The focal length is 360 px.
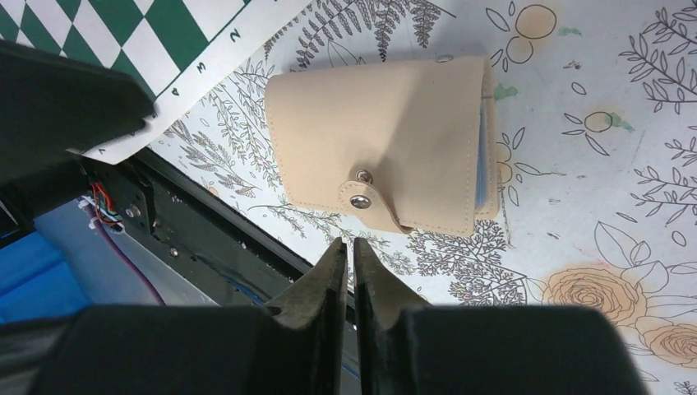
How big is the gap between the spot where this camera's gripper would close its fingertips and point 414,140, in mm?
52

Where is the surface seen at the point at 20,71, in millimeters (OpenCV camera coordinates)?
(-74, -29, 79)

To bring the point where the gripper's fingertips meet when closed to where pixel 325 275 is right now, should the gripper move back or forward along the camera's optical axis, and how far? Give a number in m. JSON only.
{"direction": "back", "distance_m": 0.047}

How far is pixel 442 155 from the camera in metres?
0.147

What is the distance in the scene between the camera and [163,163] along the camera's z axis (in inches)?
11.53

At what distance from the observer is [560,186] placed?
148 millimetres

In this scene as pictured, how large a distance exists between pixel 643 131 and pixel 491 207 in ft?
0.208

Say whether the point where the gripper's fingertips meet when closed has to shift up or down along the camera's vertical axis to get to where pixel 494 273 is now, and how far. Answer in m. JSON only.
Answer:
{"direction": "down", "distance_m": 0.020}

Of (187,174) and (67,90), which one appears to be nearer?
(67,90)

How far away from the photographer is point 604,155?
0.439 feet

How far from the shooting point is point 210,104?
0.739 feet

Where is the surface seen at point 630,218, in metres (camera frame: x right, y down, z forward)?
(0.112, 0.007, 0.141)

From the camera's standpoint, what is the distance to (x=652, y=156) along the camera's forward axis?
127 mm

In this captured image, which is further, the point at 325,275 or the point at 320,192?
the point at 320,192

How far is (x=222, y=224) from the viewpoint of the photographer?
0.297 meters

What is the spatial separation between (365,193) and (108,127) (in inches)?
4.00

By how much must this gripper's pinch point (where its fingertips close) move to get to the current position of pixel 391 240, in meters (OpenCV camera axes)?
(0.024, 0.005, 0.062)

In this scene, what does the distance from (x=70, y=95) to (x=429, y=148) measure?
0.392 ft

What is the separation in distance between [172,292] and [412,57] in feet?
1.342

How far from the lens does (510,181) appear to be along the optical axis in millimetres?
157

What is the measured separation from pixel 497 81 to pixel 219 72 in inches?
6.03

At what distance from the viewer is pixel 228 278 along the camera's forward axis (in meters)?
0.337

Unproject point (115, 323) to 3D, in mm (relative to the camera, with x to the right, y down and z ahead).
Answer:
(-22, 11, 33)

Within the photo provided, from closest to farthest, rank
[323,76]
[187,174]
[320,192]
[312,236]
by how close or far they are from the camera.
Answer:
[323,76], [320,192], [312,236], [187,174]

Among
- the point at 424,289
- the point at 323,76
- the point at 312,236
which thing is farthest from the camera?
the point at 312,236

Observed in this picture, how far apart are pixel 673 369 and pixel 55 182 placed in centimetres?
46.0

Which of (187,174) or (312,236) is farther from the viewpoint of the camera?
(187,174)
